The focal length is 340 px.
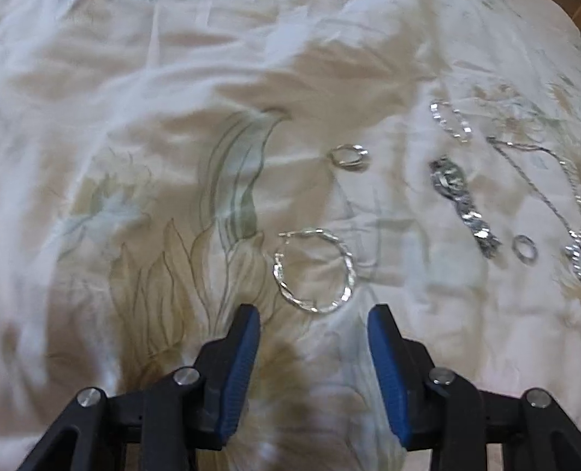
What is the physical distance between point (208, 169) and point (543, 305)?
0.209 metres

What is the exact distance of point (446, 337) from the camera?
5.61 inches

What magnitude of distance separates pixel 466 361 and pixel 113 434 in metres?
0.151

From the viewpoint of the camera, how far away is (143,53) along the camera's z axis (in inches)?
6.42

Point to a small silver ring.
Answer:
[348, 156]

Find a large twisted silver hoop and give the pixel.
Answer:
(314, 271)

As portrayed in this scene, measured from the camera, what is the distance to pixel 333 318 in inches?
5.34

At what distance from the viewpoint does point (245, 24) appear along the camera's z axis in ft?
0.659

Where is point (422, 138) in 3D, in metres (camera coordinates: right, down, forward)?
(0.087, -0.064, 0.203)

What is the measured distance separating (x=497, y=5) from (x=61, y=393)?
0.962 m

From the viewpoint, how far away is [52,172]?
0.360 feet

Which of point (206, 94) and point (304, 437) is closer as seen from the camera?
point (304, 437)

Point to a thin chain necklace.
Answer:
(546, 191)

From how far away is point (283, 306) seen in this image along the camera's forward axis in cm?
13.3

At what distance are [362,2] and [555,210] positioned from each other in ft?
0.827

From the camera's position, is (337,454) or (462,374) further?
(462,374)

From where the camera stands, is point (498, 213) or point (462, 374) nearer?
point (462, 374)

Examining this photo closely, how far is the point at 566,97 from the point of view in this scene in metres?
0.361

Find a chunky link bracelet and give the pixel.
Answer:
(464, 207)

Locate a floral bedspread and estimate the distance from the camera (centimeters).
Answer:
[101,104], 13.6 centimeters

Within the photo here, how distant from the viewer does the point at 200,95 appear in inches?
5.61

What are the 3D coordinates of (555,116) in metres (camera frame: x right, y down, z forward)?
(0.319, -0.143, 0.293)
